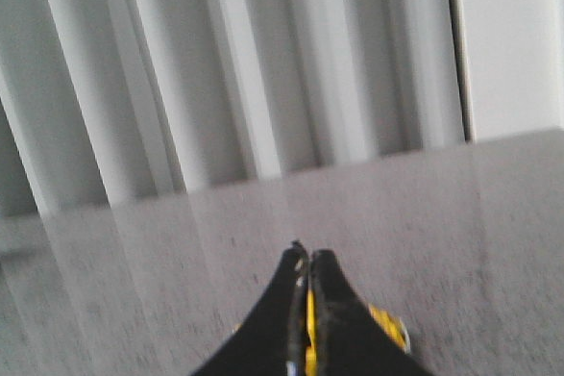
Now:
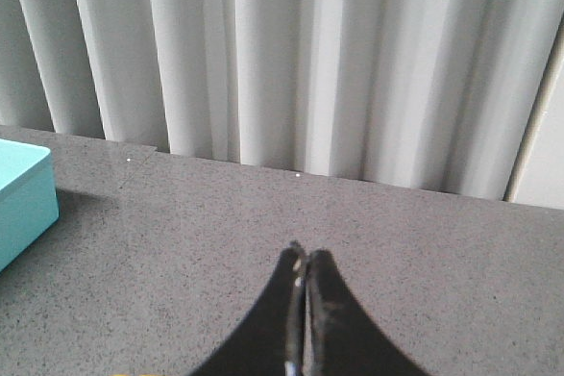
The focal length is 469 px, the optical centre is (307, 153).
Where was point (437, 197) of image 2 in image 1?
[402, 159]
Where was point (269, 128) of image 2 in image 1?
[209, 144]
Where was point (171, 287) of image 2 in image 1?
[104, 288]
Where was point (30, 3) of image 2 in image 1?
out of view
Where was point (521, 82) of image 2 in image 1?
[432, 10]
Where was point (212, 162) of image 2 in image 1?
[157, 200]
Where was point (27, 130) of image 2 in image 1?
out of view
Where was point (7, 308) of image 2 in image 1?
out of view
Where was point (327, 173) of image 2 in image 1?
[280, 173]
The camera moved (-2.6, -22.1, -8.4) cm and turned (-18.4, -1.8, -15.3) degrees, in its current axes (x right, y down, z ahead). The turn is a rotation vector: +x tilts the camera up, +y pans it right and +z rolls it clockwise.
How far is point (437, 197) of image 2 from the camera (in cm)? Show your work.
In image 1: (402, 159)
Lens distortion: small
Without the rotation = (402, 159) rotated by (18.4, 1.8, 15.3) degrees = (437, 34)
Shift in y = 34 − 197 = -163 px
Pixels from centre = 34 − 153 = -119 px
Depth = (focal length × move down − pixels from centre × move ahead) ÷ shift = (469 × (-22.1) − (-119) × (-8.4)) ÷ (-163) = (-10364.9 − 999.6) ÷ (-163) = -11364.5 ÷ (-163) = 69.7 cm
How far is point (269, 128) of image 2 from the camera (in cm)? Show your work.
In image 1: (209, 144)
Lens distortion: small
Without the rotation = (209, 144) rotated by (18.4, 1.8, 15.3) degrees = (245, -37)
Shift in y = -37 − 128 = -165 px
Pixels from centre = -37 − 153 = -190 px
Depth = (focal length × move down − pixels from centre × move ahead) ÷ shift = (469 × (-22.1) − (-190) × (-8.4)) ÷ (-165) = (-10364.9 − 1596) ÷ (-165) = -11960.9 ÷ (-165) = 72.5 cm
